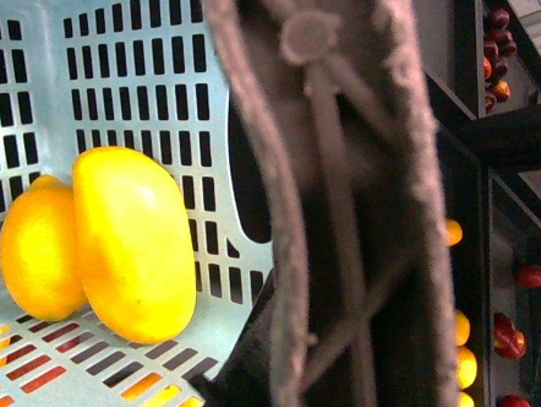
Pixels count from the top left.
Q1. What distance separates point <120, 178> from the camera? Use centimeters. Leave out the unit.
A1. 26.1

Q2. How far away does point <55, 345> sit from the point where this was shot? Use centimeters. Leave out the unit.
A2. 27.5

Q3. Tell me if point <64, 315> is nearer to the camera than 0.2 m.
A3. Nope

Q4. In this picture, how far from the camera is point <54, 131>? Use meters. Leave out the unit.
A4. 0.315

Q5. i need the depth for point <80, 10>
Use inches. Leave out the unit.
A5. 11.4

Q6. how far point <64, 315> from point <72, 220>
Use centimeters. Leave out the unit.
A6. 6.0

